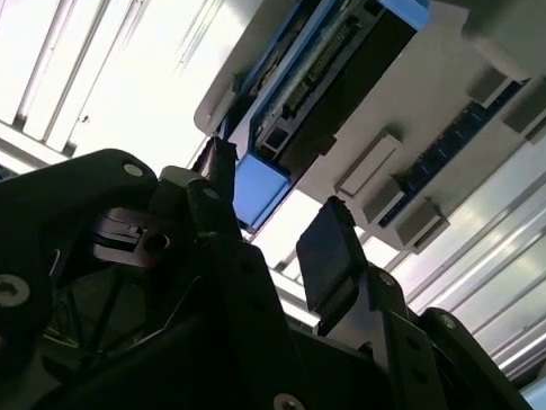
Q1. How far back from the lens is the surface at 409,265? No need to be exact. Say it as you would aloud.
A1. Forty centimetres.

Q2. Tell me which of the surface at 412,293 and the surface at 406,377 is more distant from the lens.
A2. The surface at 412,293.

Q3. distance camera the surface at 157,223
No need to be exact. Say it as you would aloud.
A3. Ten centimetres.

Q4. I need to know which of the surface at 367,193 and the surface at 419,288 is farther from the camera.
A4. The surface at 419,288.

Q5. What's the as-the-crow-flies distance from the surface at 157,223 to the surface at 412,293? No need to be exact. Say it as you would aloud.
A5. Thirty-six centimetres.

